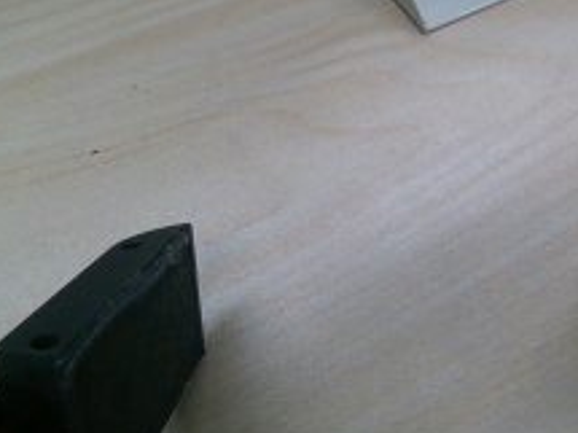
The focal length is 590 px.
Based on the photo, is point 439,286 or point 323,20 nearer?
point 439,286

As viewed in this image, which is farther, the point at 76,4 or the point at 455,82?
the point at 76,4

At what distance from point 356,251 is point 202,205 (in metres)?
0.032

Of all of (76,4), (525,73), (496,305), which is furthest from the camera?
(76,4)

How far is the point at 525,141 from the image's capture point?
117 millimetres

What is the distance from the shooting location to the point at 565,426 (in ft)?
0.291

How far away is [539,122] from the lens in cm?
11.9

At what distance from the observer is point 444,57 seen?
0.132 m

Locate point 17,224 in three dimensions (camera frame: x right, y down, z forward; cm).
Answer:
(-5.2, 0.2, 12.4)

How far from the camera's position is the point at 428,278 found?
10.5 cm

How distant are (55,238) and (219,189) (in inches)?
1.28

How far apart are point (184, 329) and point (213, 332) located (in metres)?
0.022

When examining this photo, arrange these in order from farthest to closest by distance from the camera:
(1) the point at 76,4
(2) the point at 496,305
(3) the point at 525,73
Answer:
(1) the point at 76,4, (3) the point at 525,73, (2) the point at 496,305

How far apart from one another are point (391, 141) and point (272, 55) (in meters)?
0.037

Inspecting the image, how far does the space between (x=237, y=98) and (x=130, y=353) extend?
7.5cm

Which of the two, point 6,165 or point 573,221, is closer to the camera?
point 573,221

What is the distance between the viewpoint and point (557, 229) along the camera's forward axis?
0.106 meters

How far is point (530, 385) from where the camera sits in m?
0.093

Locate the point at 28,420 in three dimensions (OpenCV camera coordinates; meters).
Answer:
(-0.026, 0.020, 0.062)

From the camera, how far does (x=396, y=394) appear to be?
0.096 metres

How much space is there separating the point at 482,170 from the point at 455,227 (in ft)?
0.048

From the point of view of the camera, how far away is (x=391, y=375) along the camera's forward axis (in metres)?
0.098

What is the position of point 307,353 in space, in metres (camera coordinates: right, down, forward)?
(0.004, 0.024, 0.102)
